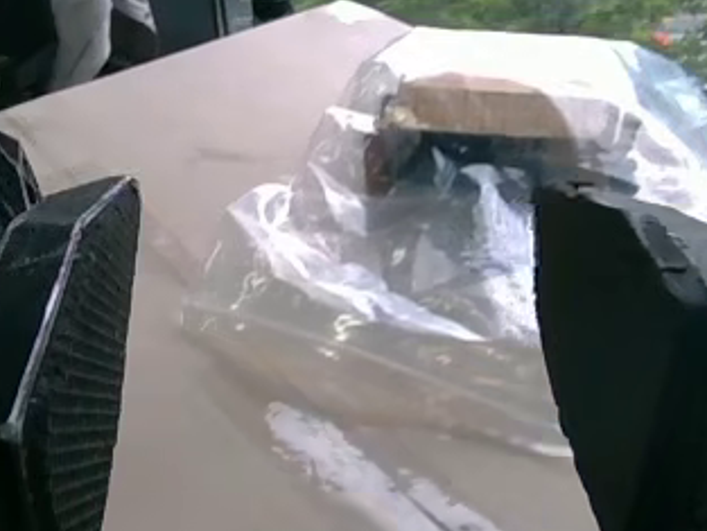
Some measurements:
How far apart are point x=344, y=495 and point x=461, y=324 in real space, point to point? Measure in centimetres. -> That's roughly 9.9 cm.
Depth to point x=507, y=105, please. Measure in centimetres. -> Roughly 49.0 cm.
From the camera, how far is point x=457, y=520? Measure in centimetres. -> Close to 35.7 cm.
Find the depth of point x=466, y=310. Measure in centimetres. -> 42.6 cm, roughly.
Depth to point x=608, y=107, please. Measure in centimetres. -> Somewhere near 47.0 cm.
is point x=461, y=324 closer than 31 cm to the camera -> No.
